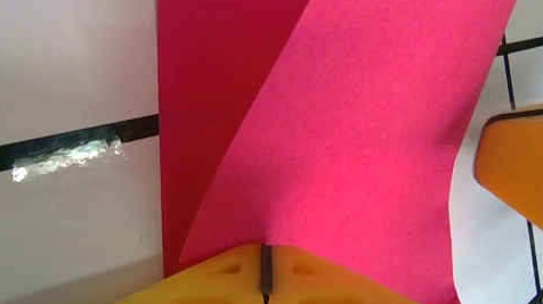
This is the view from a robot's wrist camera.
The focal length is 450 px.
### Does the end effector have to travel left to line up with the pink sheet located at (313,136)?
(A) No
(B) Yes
A

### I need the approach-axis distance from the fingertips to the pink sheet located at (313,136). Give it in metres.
0.017 metres.

